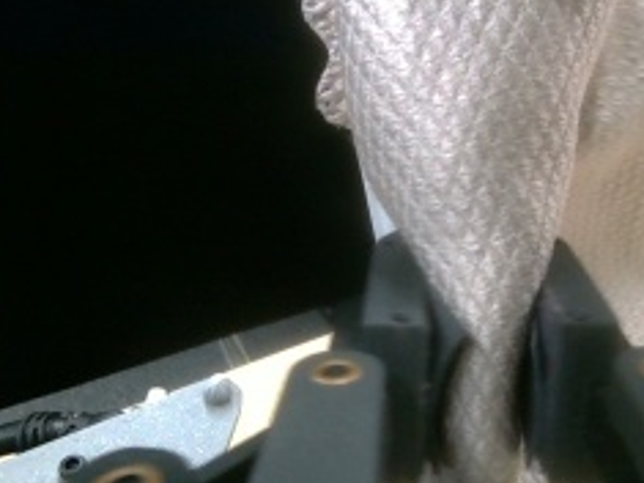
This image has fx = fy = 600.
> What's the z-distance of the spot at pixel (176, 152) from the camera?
720 mm
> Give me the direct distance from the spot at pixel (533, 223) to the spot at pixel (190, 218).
687 mm
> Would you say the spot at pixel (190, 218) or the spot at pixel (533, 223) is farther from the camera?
The spot at pixel (190, 218)
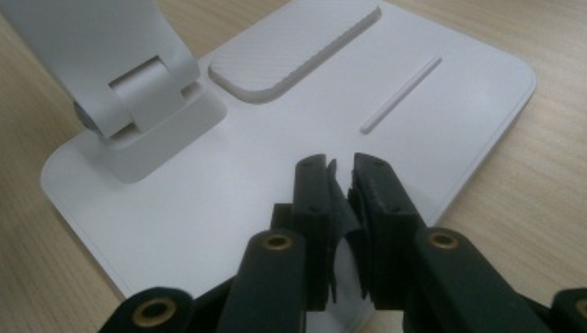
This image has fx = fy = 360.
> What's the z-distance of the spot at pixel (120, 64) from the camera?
109 mm
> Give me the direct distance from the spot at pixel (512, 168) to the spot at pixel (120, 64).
143 mm
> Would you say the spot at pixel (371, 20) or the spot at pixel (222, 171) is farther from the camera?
The spot at pixel (371, 20)
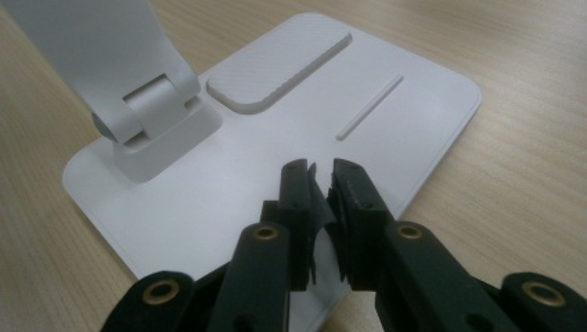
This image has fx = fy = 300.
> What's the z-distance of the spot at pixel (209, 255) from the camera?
104 mm
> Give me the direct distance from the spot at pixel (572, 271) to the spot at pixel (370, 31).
177 mm
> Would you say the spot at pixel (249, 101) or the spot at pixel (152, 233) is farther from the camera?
The spot at pixel (249, 101)
